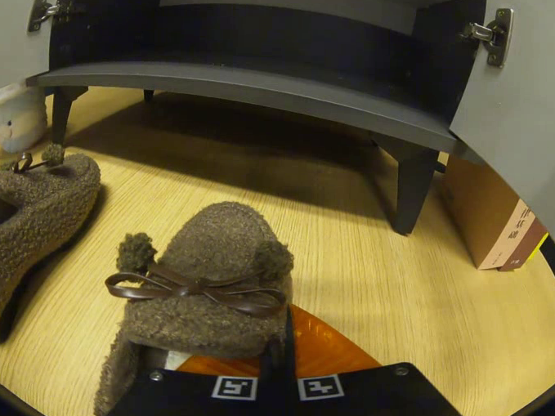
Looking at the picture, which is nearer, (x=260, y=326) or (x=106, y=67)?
(x=260, y=326)

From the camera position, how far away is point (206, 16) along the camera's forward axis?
33.9 centimetres

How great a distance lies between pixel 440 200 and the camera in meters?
0.33

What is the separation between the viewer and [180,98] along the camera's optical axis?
0.48 m

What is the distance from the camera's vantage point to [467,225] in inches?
10.73

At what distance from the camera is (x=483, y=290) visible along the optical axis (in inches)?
8.32

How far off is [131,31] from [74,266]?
44.9 cm

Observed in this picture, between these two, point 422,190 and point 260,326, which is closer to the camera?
point 260,326

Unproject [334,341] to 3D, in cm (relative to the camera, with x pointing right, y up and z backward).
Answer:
(2.6, -6.9, -10.2)

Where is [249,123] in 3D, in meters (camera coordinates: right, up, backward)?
(-0.047, 0.161, -0.420)

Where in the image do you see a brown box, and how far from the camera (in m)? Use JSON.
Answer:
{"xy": [494, 220], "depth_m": 0.216}

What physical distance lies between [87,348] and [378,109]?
0.31m

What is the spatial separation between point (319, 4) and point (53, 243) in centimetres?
50.9

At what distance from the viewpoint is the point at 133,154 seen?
0.30 meters

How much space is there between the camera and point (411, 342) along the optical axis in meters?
0.17

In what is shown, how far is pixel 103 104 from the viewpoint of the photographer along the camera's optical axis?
0.42m

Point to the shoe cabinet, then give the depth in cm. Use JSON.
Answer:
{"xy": [255, 90], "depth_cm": 18.5}

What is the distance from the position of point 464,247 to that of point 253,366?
300 millimetres

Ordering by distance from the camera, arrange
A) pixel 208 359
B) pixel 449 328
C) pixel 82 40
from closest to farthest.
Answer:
pixel 208 359
pixel 449 328
pixel 82 40
